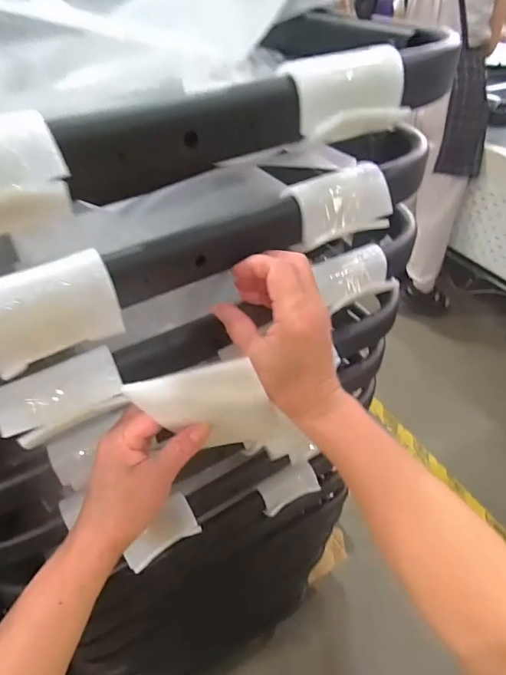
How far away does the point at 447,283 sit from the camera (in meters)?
2.147

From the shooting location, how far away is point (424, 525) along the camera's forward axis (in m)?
0.286

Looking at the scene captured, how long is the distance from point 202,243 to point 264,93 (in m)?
0.096

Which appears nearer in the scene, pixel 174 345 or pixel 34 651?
pixel 34 651

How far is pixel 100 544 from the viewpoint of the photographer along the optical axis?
0.923ft

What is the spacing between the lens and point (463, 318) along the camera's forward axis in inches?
85.04

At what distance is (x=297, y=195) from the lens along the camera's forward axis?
1.049 feet

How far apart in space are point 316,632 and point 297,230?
1.222 m

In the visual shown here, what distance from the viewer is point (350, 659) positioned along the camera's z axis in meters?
1.091

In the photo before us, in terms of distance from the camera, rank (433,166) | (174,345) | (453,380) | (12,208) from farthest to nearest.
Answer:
(453,380), (433,166), (174,345), (12,208)

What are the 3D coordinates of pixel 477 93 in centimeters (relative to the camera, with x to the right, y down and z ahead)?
(88.6, -96.2, 171.2)

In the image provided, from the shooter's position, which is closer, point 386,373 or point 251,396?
point 251,396

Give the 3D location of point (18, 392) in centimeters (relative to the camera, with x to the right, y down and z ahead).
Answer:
(-16.0, 3.7, 29.6)

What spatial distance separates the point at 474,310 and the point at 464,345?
0.192 m

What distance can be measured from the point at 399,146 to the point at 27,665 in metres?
0.487

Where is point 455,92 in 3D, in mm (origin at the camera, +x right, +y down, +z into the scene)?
(805, -976, 1727)

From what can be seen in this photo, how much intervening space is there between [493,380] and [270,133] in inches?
86.78

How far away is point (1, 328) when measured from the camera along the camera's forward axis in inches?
9.58

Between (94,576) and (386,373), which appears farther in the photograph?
(386,373)

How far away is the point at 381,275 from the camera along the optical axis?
0.405 meters

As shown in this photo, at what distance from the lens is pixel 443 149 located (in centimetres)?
182.3

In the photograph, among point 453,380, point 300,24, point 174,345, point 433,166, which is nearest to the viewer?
point 174,345

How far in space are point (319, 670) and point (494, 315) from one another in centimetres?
167.3
